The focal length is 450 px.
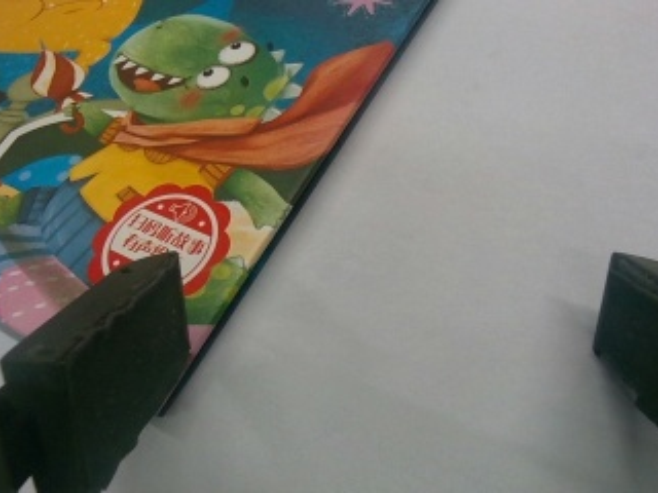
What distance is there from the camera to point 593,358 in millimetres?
97

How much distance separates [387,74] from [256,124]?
0.05 meters

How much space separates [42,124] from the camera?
0.485ft

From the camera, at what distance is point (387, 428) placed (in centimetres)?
9.7

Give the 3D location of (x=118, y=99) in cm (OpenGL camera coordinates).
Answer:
(-6.9, 4.8, -14.9)

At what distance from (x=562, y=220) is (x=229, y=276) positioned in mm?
88

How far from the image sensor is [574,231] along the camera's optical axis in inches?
4.48

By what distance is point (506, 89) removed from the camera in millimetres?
144

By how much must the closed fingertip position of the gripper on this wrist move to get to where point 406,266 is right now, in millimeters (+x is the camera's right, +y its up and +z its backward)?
(6, 1, -5)

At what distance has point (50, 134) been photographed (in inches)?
5.69

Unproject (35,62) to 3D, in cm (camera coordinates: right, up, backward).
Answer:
(-10.7, 6.7, -16.8)

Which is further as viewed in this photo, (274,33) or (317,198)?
(274,33)

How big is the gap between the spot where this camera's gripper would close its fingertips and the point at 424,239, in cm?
1.7

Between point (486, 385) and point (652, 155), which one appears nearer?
point (486, 385)

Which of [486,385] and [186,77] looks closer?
[486,385]

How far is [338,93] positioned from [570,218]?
7.6 centimetres

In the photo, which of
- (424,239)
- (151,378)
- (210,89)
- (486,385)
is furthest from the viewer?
(210,89)

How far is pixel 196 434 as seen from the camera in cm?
10.4

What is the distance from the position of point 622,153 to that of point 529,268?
4.8 centimetres

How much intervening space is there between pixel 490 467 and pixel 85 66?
177mm

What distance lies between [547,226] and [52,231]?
0.13m

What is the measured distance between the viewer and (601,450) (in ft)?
0.29

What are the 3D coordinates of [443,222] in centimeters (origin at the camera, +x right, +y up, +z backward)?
(3.2, 0.7, -12.2)

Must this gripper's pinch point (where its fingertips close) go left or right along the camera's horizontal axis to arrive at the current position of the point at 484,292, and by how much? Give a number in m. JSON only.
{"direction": "right", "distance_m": 0.024}

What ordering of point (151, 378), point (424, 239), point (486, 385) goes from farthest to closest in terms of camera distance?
point (424, 239) > point (486, 385) > point (151, 378)

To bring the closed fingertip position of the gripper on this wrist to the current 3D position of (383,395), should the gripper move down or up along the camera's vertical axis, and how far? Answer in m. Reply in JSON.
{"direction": "down", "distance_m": 0.028}

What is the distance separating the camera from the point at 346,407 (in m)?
0.10
